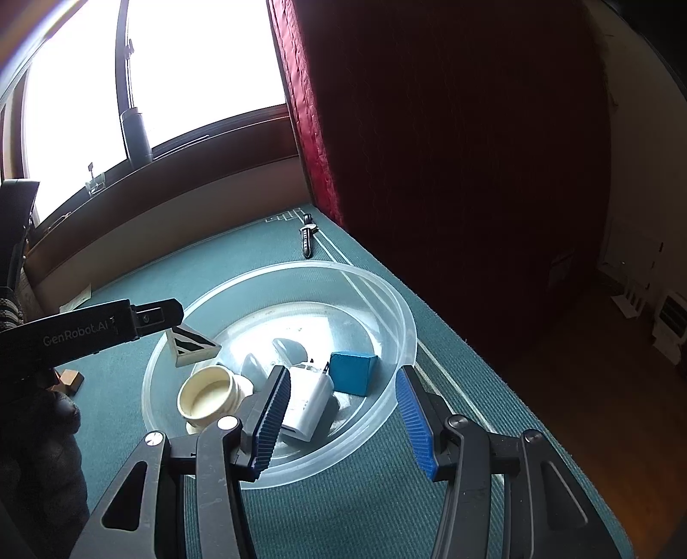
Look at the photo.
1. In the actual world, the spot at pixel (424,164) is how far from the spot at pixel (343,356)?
41.6 cm or so.
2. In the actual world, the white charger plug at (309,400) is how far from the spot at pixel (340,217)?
36.4 cm or so.
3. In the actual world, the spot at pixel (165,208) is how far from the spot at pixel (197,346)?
54.3 cm or so.
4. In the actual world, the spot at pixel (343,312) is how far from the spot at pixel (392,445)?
14.1 cm or so.
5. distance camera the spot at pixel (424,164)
Somewhere near 43.5 cm.
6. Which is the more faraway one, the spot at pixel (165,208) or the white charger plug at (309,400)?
The spot at pixel (165,208) is further.
